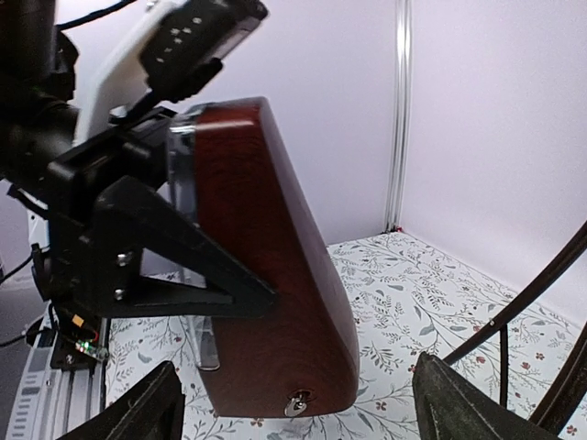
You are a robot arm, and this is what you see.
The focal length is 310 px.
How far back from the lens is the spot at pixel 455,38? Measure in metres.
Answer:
0.586
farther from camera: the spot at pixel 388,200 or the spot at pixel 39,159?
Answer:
spot at pixel 388,200
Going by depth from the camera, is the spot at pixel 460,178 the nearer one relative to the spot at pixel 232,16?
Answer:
No
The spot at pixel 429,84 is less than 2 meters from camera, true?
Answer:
Yes
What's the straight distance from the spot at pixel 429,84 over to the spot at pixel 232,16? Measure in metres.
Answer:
0.753
